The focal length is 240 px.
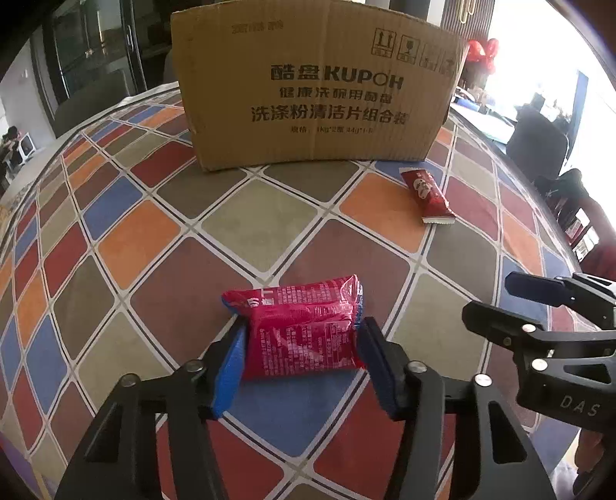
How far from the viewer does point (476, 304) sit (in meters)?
0.11

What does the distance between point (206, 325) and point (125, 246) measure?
0.10m

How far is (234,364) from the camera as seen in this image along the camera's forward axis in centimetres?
8.7

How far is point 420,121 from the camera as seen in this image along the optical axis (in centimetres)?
17.2

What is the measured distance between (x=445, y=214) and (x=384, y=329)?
0.11m

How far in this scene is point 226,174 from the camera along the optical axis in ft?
0.64

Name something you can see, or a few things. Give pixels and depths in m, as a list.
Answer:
- pink snack packet (304, 331): 0.110 m
- red wrapped snack bar (427, 196): 0.169 m
- cardboard box (316, 89): 0.142 m
- chequered tablecloth (146, 254): 0.149 m

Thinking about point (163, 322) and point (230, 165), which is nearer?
point (163, 322)

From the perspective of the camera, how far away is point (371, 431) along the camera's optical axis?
98 millimetres

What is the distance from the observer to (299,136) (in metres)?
0.18

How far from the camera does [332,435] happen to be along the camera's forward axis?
0.321 feet

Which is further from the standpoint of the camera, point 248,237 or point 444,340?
point 248,237

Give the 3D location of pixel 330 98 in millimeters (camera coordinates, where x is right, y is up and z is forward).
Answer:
(20, 125, 150)

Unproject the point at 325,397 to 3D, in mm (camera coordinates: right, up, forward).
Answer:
(11, -71, 109)

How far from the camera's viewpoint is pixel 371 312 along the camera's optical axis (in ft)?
0.45

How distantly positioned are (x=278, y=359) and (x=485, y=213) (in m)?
0.24

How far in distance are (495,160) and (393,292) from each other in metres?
0.34

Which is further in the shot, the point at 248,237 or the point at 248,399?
the point at 248,237
